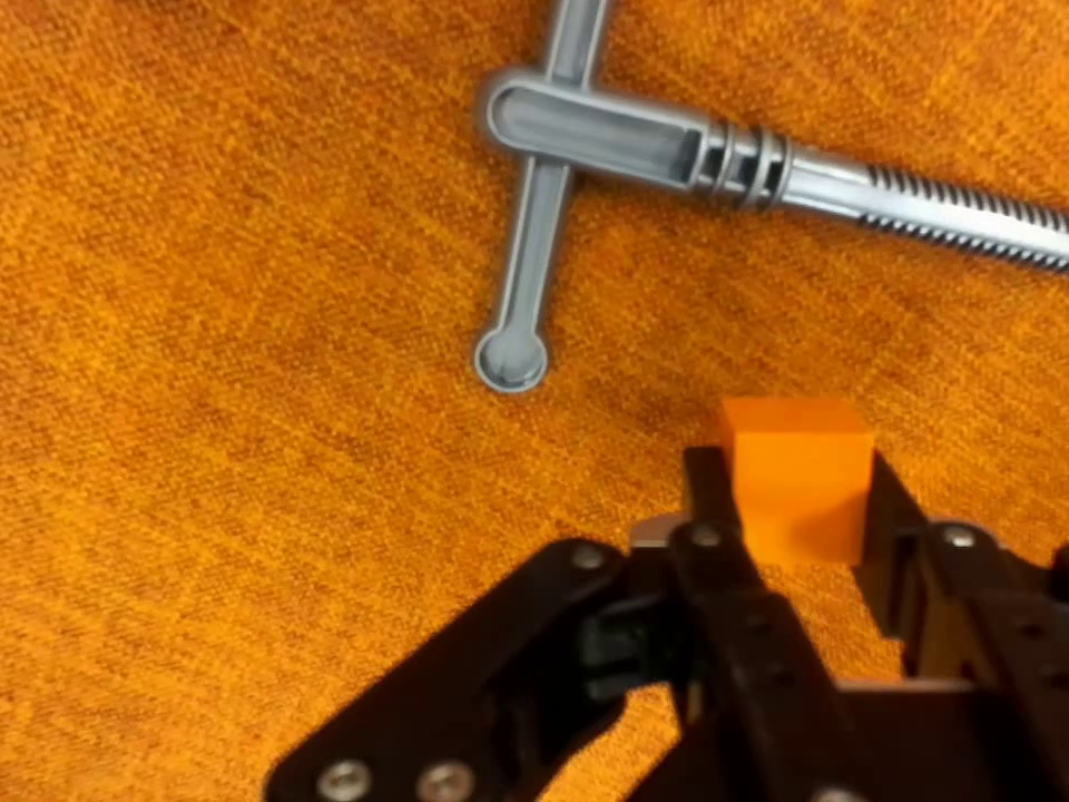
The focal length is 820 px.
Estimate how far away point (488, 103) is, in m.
0.146
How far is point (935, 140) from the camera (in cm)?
17.0
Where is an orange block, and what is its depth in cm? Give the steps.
Position in the image: (797, 441)
Opposite edges: (794, 562), (797, 399)
Span in pixels = sqrt((797 - 794)**2 + (562 - 399)**2) = 163 px
Real span ~ 3.2 cm
Depth = focal length * real span / span in pixels = 820 * 3.2 / 163 = 16.1 cm
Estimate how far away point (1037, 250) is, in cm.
17.1
